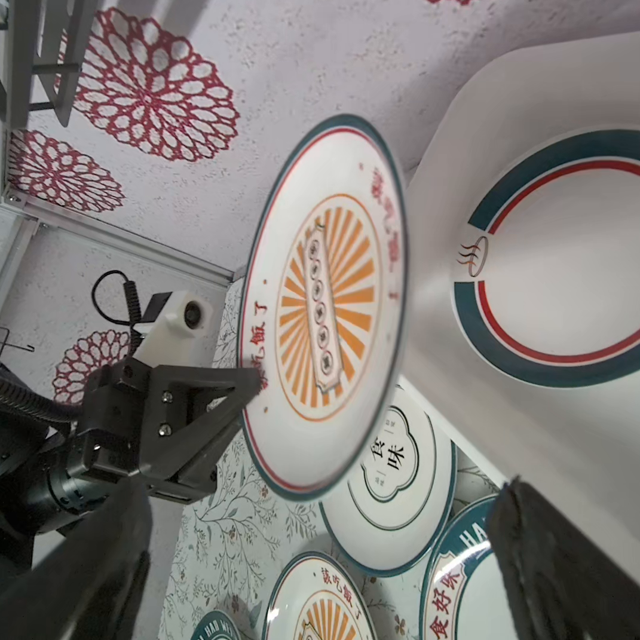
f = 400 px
The plate at (x=322, y=300) is at a depth of 22.5 cm.
The off-center distance of the plate at (x=322, y=300) from the gripper centerline is 0.5 cm to the left.
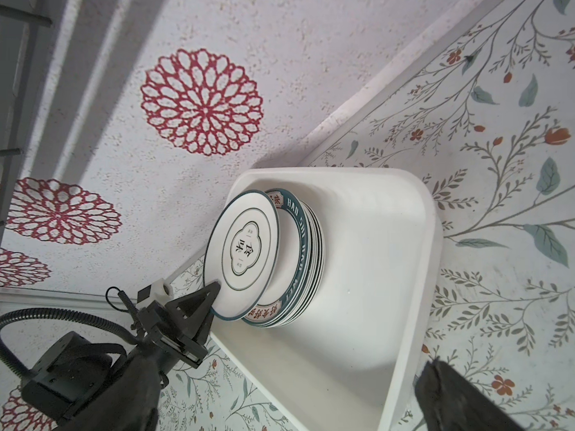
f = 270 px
The top plate at (x=241, y=250) is at a depth of 42.0 cm.
The off-center distance of the top plate at (x=241, y=250) from the gripper centerline is 8.4 cm to the left.
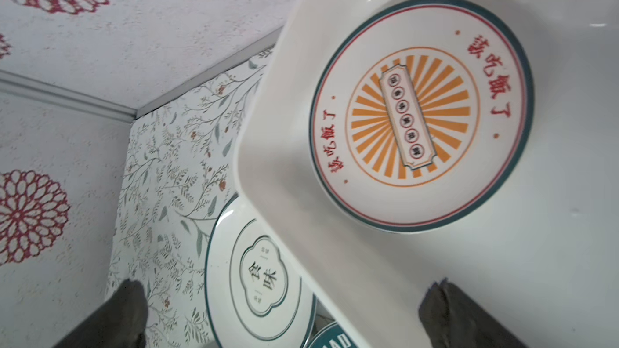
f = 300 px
The plate at (x=422, y=109) is at a depth of 24.0 cm.
The off-center distance of the plate at (x=422, y=109) from the gripper centerline is 10.4 cm to the right.
